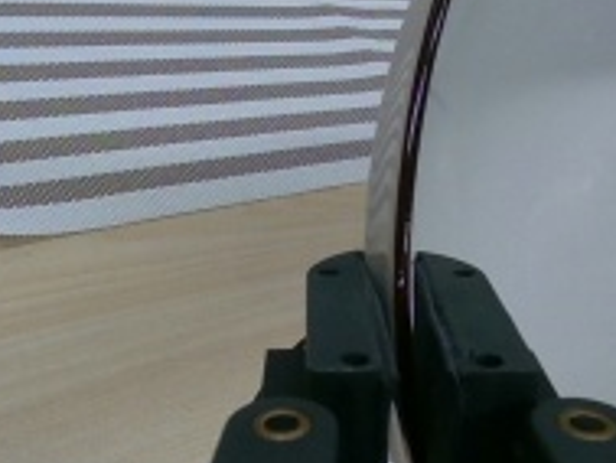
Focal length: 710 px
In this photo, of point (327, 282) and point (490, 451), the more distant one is point (327, 282).
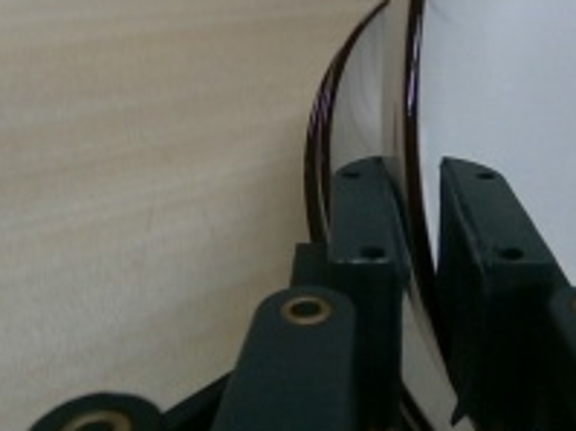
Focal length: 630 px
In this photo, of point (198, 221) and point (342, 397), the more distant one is point (198, 221).
